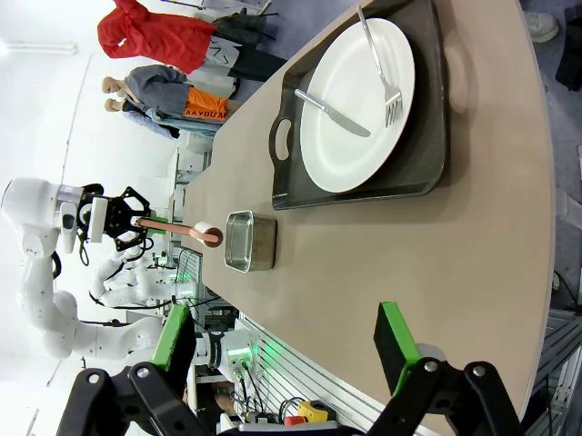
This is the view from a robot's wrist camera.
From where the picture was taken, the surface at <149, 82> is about 271.4 centimetres away.
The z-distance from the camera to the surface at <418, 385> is 8.4 centimetres.
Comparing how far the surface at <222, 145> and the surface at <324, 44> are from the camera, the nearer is the surface at <324, 44>.
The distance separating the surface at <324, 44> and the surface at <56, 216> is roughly 58.1 centimetres.
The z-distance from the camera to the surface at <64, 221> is 48.5 centimetres.
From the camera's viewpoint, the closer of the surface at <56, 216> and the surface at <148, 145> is the surface at <56, 216>.
